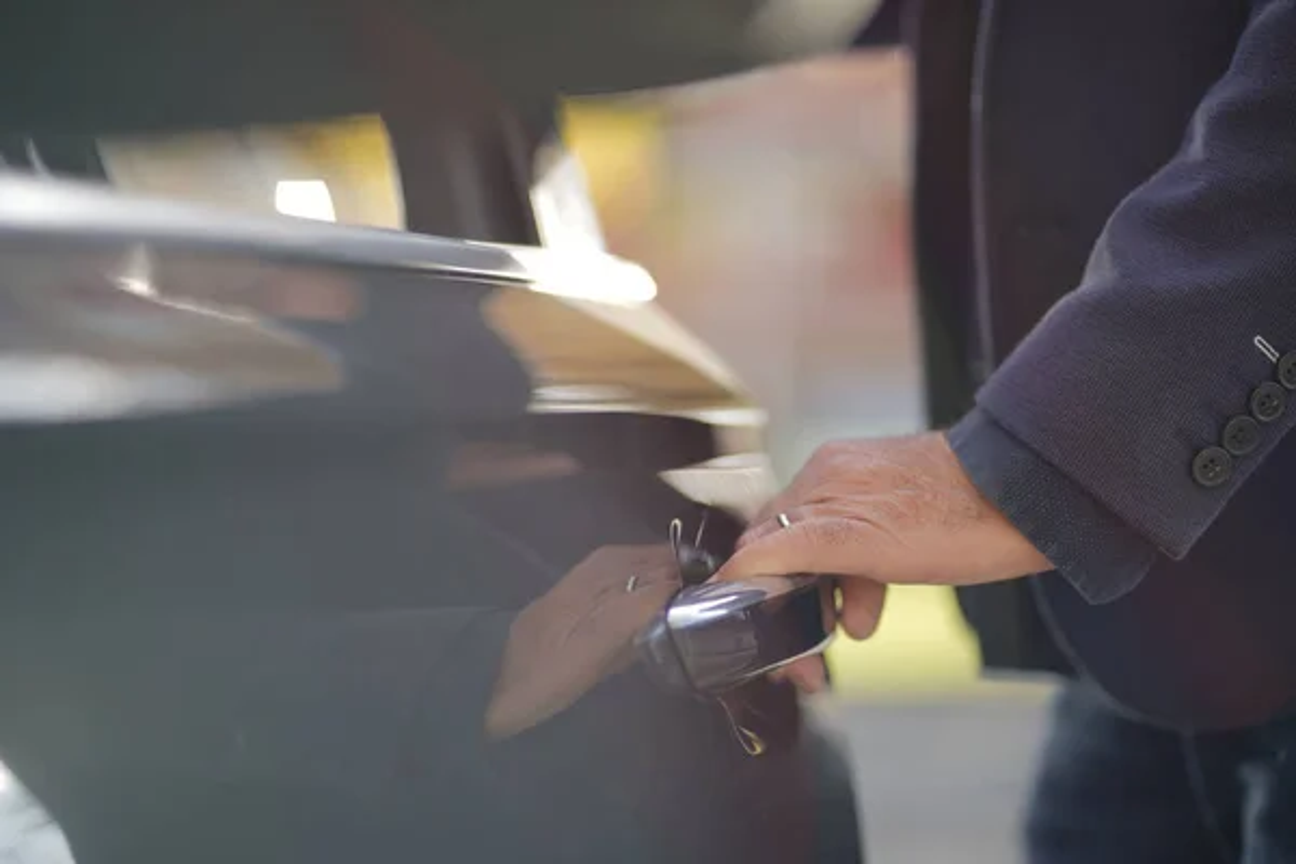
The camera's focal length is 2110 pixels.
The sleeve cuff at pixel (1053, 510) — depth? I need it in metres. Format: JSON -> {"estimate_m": 0.962}
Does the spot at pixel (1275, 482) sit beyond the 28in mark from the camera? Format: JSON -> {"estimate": true}
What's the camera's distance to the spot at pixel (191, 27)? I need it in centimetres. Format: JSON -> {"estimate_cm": 96.5}
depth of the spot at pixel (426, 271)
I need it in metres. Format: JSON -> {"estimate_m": 0.894}
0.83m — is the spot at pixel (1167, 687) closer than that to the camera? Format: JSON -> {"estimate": false}
